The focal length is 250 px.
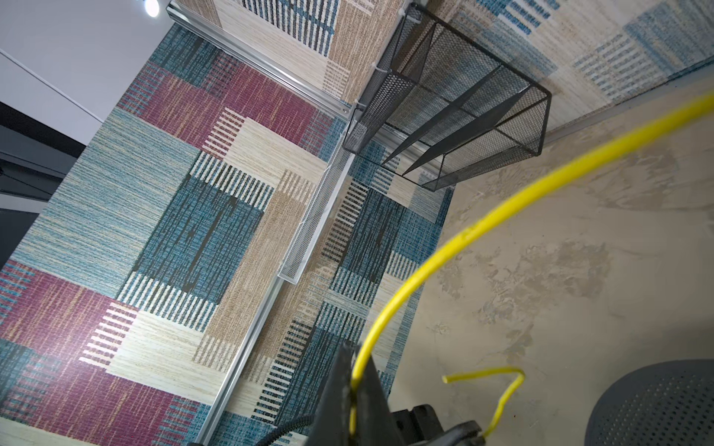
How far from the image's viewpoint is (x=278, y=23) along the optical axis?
594 millimetres

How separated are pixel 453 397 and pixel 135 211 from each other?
82.3 centimetres

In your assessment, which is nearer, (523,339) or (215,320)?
(523,339)

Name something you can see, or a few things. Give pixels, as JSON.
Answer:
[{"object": "ceiling lamp", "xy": [151, 6]}]

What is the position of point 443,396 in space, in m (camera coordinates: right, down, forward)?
(0.181, 0.333, 0.507)

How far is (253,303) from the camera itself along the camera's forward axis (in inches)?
26.69

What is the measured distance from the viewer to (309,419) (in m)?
0.273

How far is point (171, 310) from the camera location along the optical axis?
625 millimetres

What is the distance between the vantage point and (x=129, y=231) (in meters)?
0.617

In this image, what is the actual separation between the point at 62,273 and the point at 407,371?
33.28 inches

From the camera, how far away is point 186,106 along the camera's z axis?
682 mm

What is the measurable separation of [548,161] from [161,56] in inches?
38.59

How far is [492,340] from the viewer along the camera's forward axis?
0.458 metres

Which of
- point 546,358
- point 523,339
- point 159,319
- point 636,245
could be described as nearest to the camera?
point 636,245

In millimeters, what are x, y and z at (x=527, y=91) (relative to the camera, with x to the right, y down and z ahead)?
(316, -219, 455)

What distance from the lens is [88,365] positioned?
0.570 meters

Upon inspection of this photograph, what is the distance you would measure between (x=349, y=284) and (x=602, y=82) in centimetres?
67.8

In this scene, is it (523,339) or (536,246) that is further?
(536,246)
